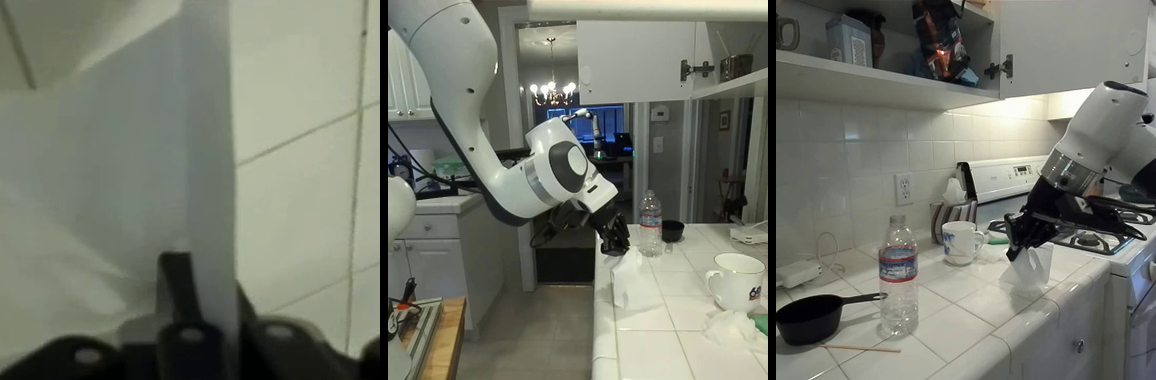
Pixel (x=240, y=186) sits 298 mm from the camera.
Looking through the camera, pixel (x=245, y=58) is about 252 mm away.
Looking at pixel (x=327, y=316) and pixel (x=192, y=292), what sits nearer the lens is pixel (x=192, y=292).
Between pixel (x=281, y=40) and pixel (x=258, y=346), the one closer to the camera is pixel (x=258, y=346).
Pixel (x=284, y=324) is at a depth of 134 mm.
